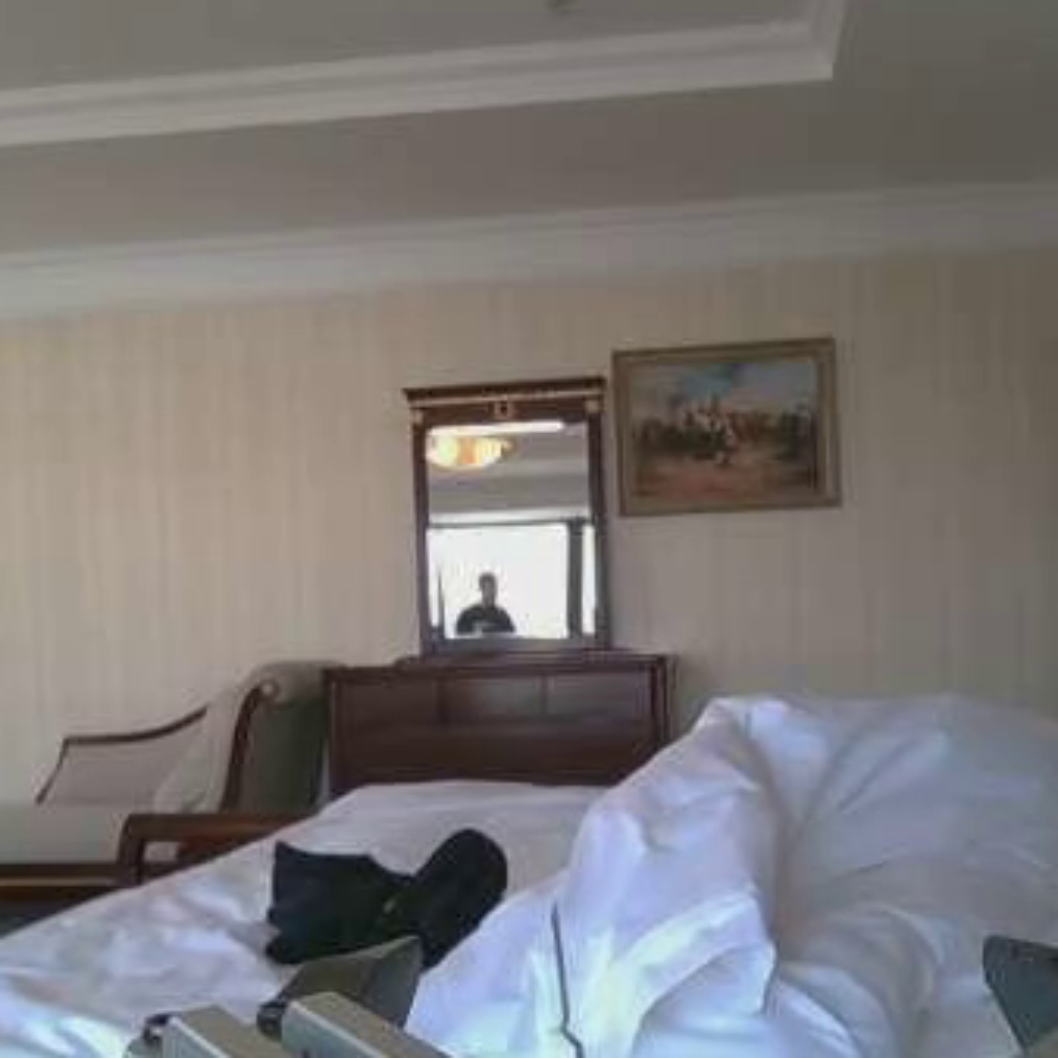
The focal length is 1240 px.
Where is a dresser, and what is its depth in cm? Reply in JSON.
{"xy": [524, 718], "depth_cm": 407.6}
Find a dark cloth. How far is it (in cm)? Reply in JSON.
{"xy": [336, 899], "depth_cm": 119.2}
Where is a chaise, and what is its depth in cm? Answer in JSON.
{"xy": [239, 755], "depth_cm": 390.4}
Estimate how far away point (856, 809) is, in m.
1.295
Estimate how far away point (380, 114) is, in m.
3.558
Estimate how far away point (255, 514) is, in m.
4.645
